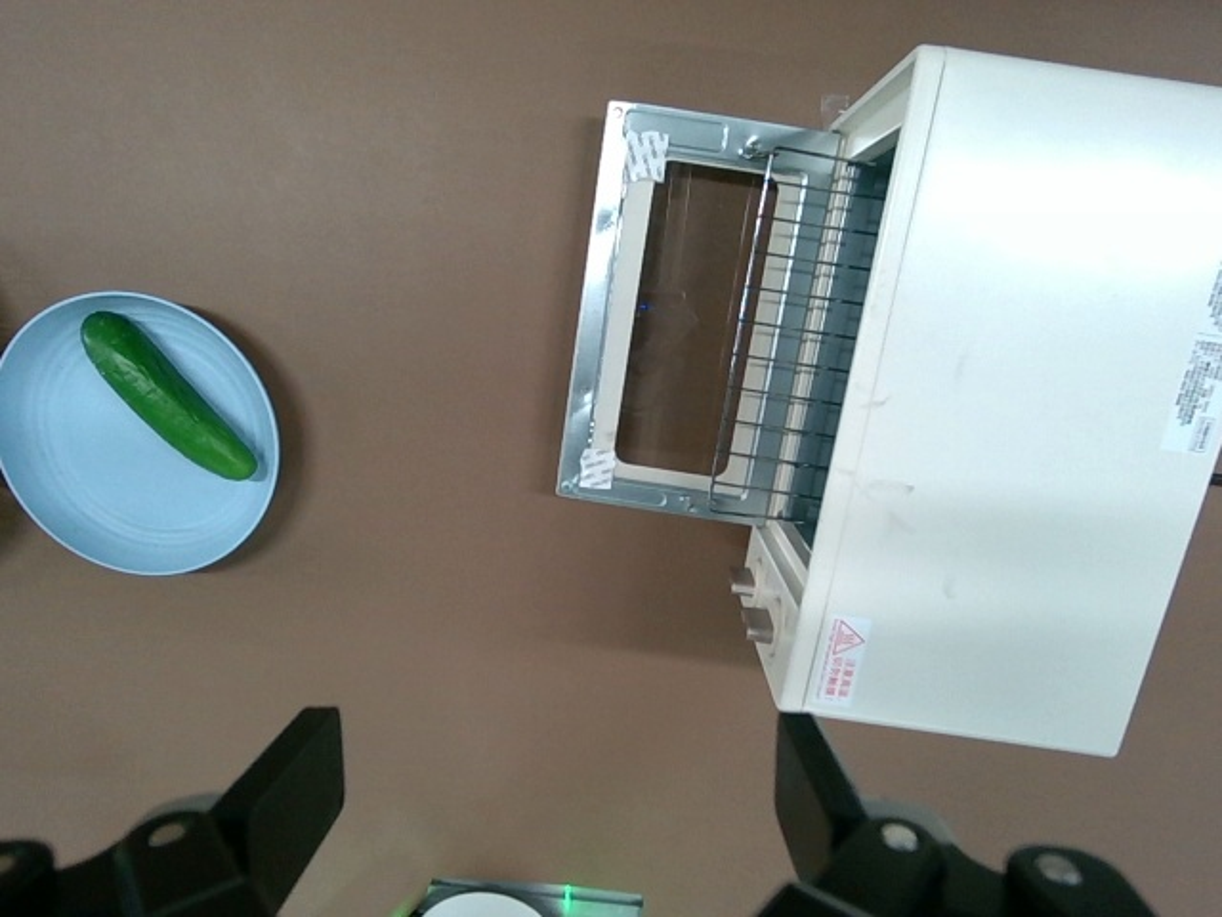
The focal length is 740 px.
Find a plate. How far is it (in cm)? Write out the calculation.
Location: (111, 491)
Edge pixels: (140, 295), (140, 574)
Span in pixels = 574 - 295 = 279 px
Actual span ≈ 22.3 cm
Distance = focal length × actual span / span in pixels = 740 × 22.3 / 279 = 59.1 cm
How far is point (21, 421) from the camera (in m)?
0.570
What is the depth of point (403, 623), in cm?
63.0
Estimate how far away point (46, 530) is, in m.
0.580
